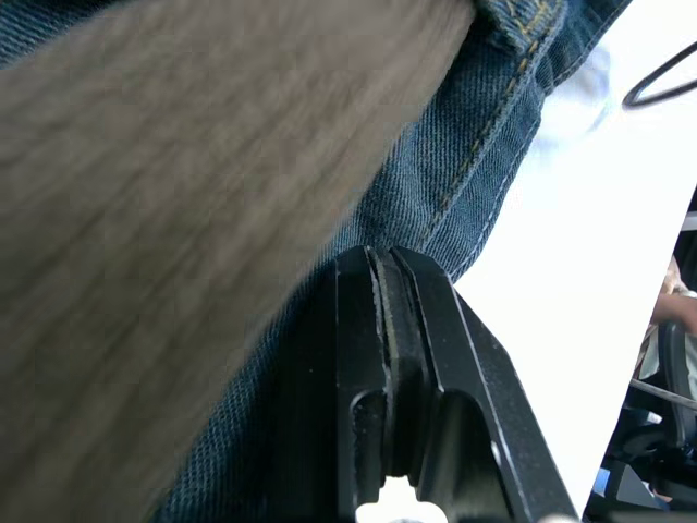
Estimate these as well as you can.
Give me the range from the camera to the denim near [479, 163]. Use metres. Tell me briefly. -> Along the camera's viewing axis, the denim near [479, 163] is 0.109 metres out.
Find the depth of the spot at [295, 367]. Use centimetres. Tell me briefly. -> In this image, the depth of the spot at [295, 367] is roughly 6.1 centimetres.
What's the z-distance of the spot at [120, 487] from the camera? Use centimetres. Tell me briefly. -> The range from the camera to the spot at [120, 487] is 5.9 centimetres.
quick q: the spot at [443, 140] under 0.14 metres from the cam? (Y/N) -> Y.
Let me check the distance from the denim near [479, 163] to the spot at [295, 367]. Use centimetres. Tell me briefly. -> The estimated distance from the spot at [295, 367] to the denim near [479, 163] is 7.5 centimetres.
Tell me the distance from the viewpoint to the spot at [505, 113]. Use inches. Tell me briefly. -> The spot at [505, 113] sits 4.3 inches from the camera.
